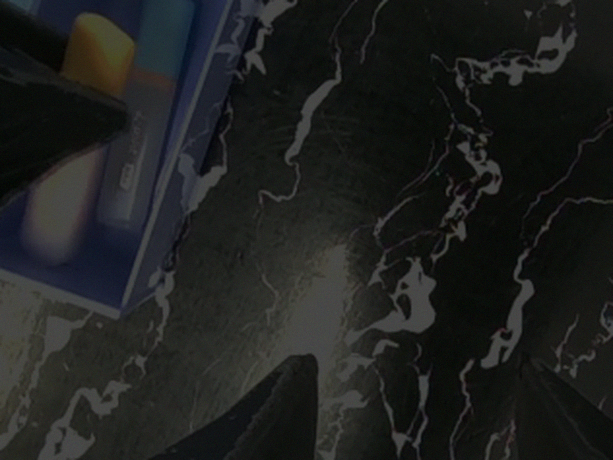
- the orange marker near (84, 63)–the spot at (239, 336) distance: 17 cm
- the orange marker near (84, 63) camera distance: 30 cm
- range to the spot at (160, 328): 42 cm
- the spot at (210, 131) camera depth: 39 cm
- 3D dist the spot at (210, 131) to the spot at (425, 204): 11 cm
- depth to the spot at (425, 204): 39 cm
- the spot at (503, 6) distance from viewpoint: 38 cm
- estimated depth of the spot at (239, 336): 41 cm
